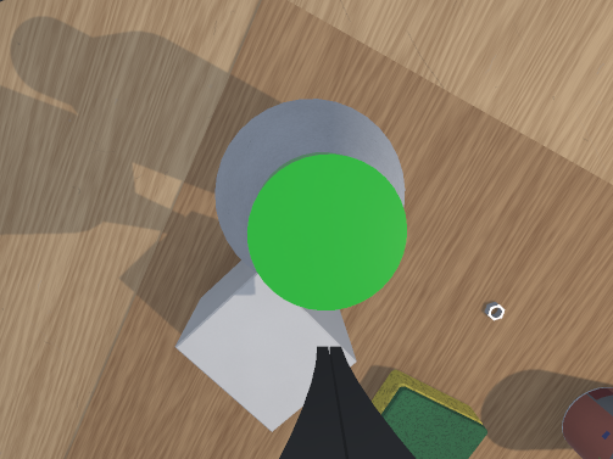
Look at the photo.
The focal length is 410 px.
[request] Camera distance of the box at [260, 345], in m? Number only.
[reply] 0.191
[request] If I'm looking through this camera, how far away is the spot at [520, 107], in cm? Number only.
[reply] 24.1
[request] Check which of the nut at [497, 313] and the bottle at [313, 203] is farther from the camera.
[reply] nut
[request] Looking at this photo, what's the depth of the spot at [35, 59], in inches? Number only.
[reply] 8.7
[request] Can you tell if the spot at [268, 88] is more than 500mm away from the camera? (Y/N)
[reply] N
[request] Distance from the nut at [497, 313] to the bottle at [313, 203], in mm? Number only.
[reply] 231
